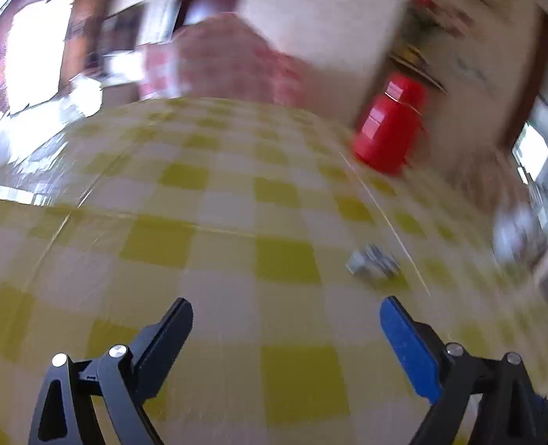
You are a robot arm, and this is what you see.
camera to the yellow-and-white checked tablecloth seen at [225, 219] distance pls
Looks like 9.1 inches.
Could you estimate how far the small grey-blue wrapped snack seen at [372, 266] is from the camera?
Roughly 8.4 inches.
For pixel [111, 261] and pixel [290, 56], which is farther from the camera?
I'd go with pixel [290, 56].
Pixel [361, 327] is how far from the camera?
The camera is 6.8 inches from pixel [361, 327].
what is distance between the small grey-blue wrapped snack seen at [372, 266] and the yellow-and-white checked tablecloth seen at [225, 219]
Around 5.8 inches.
If you measured from the camera, would pixel [350, 219] or pixel [436, 345] be closer?
It's pixel [436, 345].
